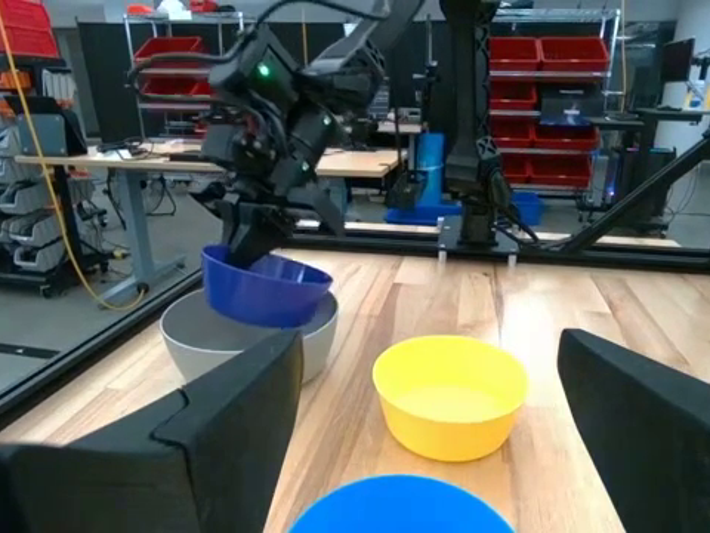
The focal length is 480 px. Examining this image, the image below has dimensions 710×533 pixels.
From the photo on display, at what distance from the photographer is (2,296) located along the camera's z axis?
2.804m

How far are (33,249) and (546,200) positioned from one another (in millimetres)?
3508

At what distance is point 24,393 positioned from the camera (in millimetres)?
413

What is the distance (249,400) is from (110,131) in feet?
16.024

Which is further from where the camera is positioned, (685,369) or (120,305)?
(120,305)

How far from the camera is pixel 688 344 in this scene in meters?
0.480

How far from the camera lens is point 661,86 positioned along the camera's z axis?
3.339 m

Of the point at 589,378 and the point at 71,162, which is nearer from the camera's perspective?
the point at 589,378

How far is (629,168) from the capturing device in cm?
332.3

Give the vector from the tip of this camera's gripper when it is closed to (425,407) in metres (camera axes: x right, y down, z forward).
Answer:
(0.040, 0.097, 0.285)

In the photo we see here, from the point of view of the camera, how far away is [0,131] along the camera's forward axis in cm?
251.9

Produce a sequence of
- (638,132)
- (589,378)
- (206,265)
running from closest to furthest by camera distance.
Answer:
(589,378) → (206,265) → (638,132)

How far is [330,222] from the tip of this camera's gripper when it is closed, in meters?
0.344

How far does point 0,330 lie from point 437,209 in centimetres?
218.2

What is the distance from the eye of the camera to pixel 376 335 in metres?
0.520

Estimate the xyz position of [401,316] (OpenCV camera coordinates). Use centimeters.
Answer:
(5.6, 5.8, 56.2)

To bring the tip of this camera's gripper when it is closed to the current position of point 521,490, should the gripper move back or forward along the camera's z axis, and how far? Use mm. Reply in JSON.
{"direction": "forward", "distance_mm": 202}

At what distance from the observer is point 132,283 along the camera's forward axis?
9.399 ft

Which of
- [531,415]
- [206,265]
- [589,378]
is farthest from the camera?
[206,265]

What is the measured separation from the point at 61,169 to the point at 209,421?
304.5 cm

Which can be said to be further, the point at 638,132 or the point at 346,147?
the point at 638,132

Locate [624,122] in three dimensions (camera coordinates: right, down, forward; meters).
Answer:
(1.891, -1.010, 3.206)

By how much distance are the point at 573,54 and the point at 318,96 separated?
365.9 centimetres

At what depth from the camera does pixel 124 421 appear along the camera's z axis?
6.7 centimetres

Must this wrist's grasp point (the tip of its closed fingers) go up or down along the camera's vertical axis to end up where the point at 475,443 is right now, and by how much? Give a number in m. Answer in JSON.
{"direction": "down", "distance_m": 0.103}

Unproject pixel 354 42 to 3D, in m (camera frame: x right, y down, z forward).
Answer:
(0.000, -0.243, 0.521)

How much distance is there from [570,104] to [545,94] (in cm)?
21.8
